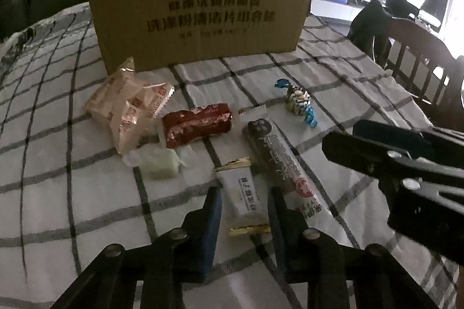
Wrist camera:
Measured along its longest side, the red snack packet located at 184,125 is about 51 millimeters.
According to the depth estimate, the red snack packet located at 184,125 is 152 millimeters from the camera.
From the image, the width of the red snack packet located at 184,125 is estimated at 22 millimeters.
